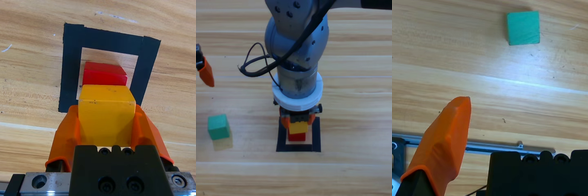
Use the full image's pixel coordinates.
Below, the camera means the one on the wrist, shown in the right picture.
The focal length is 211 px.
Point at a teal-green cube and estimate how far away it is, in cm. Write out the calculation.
Location: (524, 27)
Endpoints: (522, 11), (524, 44)
Size in the image = √((524 − 522)² + (44 − 11)²) = 33 px
Actual size ≈ 4.0 cm
Depth = focal length × actual size ÷ size in the image = 211 × 4.0 ÷ 33 = 25.6 cm
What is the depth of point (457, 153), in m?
0.11
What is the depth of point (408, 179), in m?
0.08
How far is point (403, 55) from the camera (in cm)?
29.7
